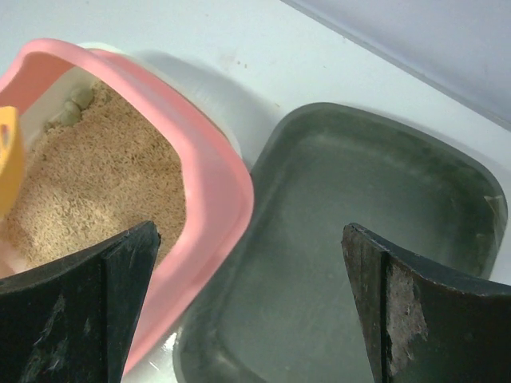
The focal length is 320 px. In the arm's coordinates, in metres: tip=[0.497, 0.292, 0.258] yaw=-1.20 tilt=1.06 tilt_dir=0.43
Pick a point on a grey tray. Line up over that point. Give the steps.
Grey tray: at (327, 199)
Going straight down, the gripper lands at: (280, 236)
Gap right in the picture ≈ 0.058 m
Gap up in the picture ≈ 0.044 m
Picture right, in the arm's axes = (cos(yaw), sin(yaw)) = (cos(-1.20), sin(-1.20)) = (0.362, -0.932)
Picture up, in the arm's axes = (-sin(yaw), cos(yaw)) = (0.932, 0.362)
Move = gap right * picture right + gap up * picture up = 0.058 * (0.362, -0.932) + 0.044 * (0.932, 0.362) = (0.062, -0.038) m
Goal = tip + move = (0.497, 0.292) + (0.062, -0.038) = (0.559, 0.254) m
Length of the move = sqrt(0.062^2 + (-0.038)^2) = 0.073 m
Lined up before the move (within 0.02 m)? 0.073 >= 0.02, so no
